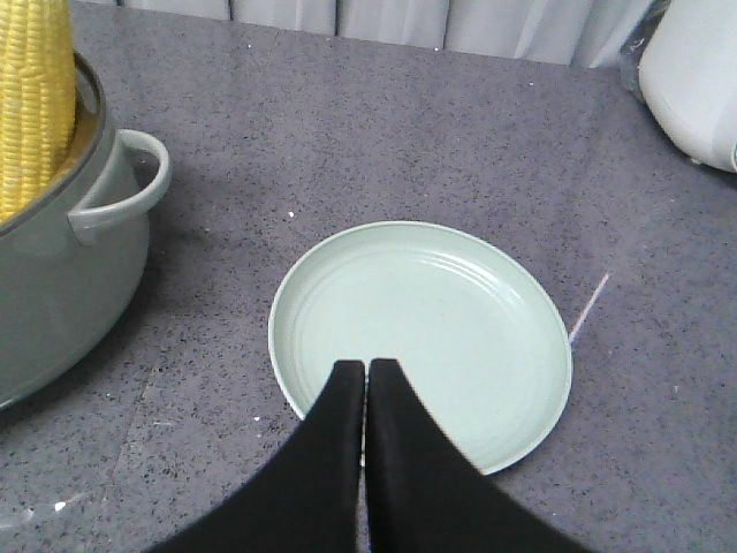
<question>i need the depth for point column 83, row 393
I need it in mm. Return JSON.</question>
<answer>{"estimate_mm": 356}</answer>
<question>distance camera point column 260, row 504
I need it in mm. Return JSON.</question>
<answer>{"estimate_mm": 67}</answer>
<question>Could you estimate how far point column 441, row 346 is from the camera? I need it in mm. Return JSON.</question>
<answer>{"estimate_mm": 395}</answer>
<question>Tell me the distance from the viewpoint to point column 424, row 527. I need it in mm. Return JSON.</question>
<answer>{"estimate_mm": 63}</answer>
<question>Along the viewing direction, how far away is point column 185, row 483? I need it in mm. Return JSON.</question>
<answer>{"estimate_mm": 327}</answer>
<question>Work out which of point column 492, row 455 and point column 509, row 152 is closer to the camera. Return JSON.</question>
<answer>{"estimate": "point column 492, row 455"}</answer>
